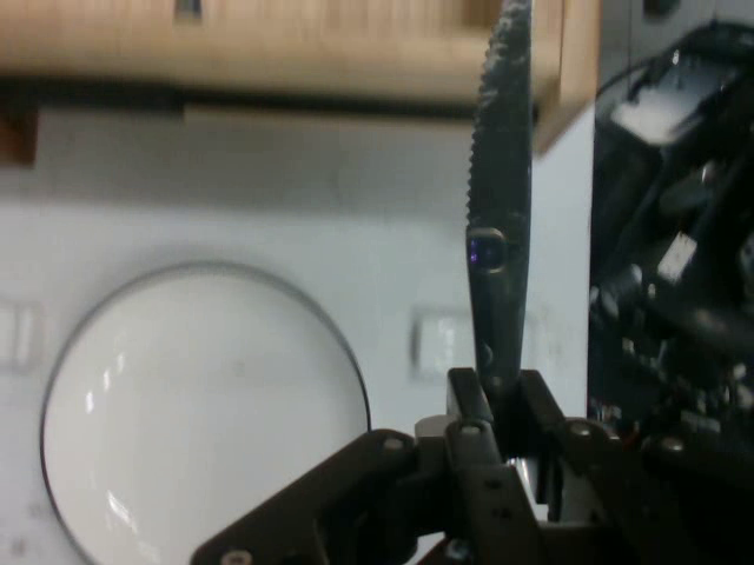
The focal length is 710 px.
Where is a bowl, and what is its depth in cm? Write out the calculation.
Pixel: (199, 412)
Edge pixels: (58, 516), (312, 300)
Apparent span = √((312 - 58)² + (516 - 300)²) = 333 px
True span ≈ 18.1 cm
Distance from the camera = focal length · true span / apparent span = 710 · 18.1 / 333 = 38.6 cm
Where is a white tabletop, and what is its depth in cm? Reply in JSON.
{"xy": [295, 190], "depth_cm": 43.4}
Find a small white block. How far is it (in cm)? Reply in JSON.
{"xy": [438, 343], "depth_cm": 40.8}
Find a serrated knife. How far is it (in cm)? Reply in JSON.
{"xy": [501, 199], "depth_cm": 17.5}
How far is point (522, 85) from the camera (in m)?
0.174
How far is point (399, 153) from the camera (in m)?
0.437
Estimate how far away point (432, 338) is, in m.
0.408
